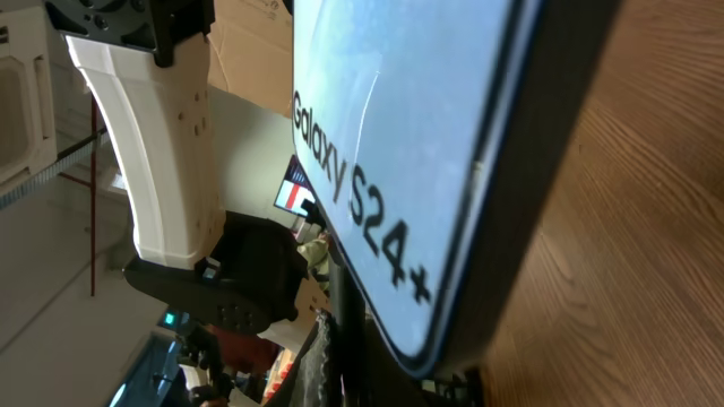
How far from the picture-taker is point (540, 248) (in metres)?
0.517

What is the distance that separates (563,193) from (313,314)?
1.282ft

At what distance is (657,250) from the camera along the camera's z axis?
14.13 inches

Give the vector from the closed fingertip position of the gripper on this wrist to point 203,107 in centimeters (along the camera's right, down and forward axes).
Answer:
(-10.7, -10.0, 15.7)

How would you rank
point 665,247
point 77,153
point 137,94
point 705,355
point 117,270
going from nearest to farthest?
1. point 137,94
2. point 705,355
3. point 665,247
4. point 77,153
5. point 117,270

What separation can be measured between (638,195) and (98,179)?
5.452m

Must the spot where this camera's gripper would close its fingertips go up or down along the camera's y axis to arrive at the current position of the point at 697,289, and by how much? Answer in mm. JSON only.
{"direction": "down", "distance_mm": 41}

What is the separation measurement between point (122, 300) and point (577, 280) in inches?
251.78

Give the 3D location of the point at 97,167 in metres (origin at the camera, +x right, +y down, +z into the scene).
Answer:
(-3.213, -0.419, 4.481)

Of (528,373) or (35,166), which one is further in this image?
(35,166)

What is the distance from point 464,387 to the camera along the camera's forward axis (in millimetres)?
524

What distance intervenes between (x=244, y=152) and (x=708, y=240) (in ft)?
15.568

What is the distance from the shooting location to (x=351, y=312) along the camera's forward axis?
7.9 centimetres

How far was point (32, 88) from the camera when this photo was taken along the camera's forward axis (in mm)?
2316

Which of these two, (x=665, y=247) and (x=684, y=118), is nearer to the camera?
(x=665, y=247)

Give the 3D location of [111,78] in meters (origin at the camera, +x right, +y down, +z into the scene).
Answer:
(-0.135, -0.067, 0.198)

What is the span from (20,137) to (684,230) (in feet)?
11.046

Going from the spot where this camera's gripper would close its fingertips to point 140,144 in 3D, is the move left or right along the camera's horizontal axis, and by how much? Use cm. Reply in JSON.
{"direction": "left", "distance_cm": 13.9}

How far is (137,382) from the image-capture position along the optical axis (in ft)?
16.932

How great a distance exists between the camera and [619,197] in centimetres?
42.8

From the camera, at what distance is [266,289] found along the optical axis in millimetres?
310

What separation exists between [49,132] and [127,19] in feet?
10.917

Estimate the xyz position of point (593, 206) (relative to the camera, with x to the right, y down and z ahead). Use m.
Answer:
(0.296, 0.006, 0.460)

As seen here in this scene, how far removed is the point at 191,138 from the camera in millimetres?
246

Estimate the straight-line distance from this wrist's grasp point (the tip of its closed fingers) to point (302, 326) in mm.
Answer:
265

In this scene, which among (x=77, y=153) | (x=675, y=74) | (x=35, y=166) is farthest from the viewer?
(x=77, y=153)

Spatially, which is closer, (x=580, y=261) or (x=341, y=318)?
(x=341, y=318)
